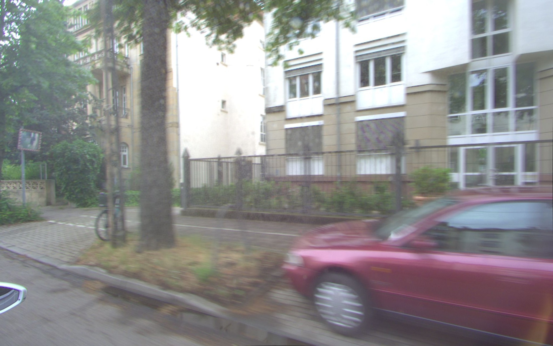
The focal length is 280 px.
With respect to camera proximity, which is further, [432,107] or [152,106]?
[432,107]

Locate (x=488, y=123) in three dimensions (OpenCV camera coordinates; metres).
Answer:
(10.23, -2.56, 13.68)

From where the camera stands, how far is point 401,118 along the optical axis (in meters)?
12.4

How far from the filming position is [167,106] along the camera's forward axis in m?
5.44

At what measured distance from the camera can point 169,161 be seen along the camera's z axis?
5.39 metres

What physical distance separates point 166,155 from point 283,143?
10278 millimetres

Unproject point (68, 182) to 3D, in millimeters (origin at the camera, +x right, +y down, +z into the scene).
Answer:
(-10222, 215, 13853)

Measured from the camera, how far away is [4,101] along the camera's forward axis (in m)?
10.6

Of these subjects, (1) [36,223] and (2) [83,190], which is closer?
(1) [36,223]

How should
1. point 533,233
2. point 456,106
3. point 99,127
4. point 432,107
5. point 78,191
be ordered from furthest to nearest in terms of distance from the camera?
point 99,127, point 78,191, point 456,106, point 432,107, point 533,233

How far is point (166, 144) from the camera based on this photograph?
5.34 m

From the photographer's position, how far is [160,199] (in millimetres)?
5178

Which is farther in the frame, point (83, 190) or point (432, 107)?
point (83, 190)

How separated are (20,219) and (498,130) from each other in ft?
60.1

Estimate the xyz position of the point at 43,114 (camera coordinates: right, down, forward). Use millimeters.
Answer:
(-12372, -3259, 15014)

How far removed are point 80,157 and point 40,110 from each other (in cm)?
374

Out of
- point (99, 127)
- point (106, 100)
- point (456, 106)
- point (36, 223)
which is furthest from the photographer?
point (99, 127)

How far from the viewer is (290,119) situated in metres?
14.9

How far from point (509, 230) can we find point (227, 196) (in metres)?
7.95

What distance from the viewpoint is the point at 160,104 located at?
5.31m

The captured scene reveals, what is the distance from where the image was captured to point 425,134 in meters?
11.9

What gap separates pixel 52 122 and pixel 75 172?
6994 mm

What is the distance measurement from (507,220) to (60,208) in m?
16.8
